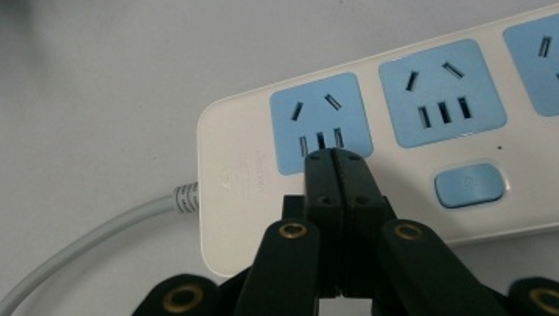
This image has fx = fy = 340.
**In this picture, how far from the camera is the end socket at pixel (321, 125)? [millimetres]**
121 millimetres

**How far into the scene is the point at (5, 243), counting from the camera? [millimetres]**
197 millimetres

**how far the point at (139, 257) from the blue switch button at pixel (471, 182)
[millimetres]**
146 millimetres

**What's the z-distance of the blue switch button at pixel (471, 182) from the camera? [millimetres]**
98 millimetres

**depth of the point at (424, 49)
[millimetres]**
117 millimetres

